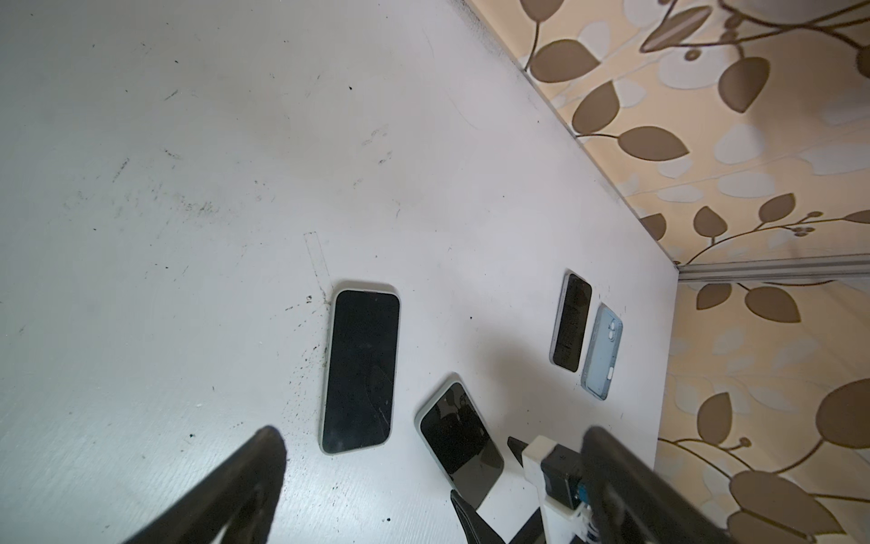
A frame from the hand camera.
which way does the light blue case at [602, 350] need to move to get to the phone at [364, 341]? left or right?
left
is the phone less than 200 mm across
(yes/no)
Yes.
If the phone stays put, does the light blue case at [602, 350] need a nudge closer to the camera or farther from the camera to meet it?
closer
